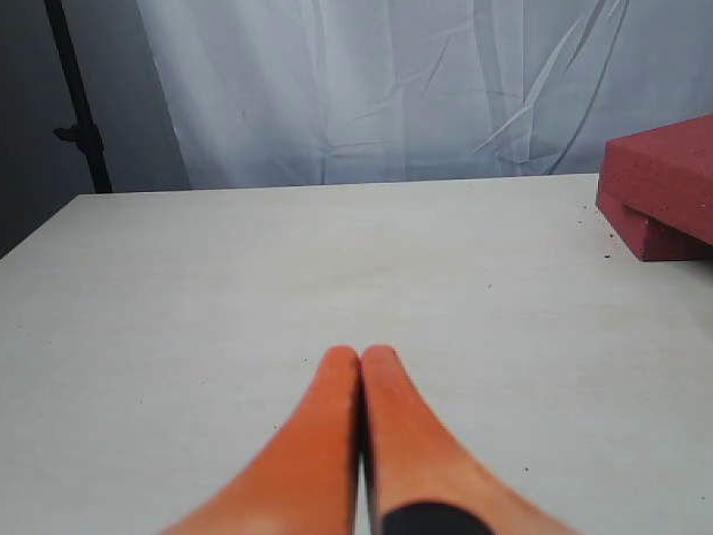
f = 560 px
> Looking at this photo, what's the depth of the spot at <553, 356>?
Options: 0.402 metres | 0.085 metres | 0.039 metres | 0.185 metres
0.402 metres
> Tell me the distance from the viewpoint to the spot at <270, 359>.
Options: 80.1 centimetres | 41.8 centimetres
41.8 centimetres
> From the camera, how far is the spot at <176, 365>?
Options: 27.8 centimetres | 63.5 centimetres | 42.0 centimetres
42.0 centimetres
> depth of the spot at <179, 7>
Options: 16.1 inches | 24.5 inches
24.5 inches
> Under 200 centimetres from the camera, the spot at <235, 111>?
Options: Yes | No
Yes
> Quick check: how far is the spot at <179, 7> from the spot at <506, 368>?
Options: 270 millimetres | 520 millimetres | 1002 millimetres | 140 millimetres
520 millimetres
